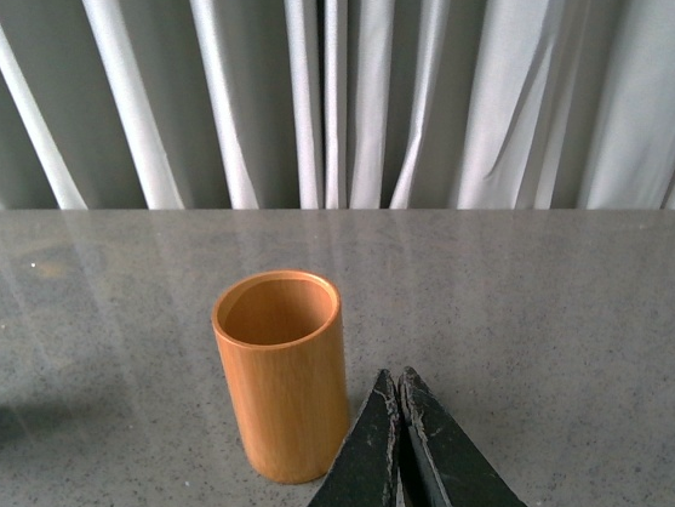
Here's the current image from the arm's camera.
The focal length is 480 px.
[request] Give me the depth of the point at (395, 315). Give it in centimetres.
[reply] 49.3 cm
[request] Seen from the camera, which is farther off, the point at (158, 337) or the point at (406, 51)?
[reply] The point at (406, 51)
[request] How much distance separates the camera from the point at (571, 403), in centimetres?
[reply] 38.5 cm
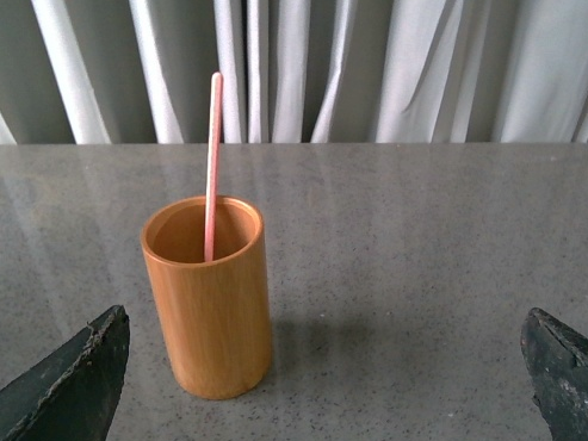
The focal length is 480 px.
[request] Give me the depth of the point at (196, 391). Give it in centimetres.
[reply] 35.4 cm
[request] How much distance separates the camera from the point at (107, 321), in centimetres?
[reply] 9.0 cm
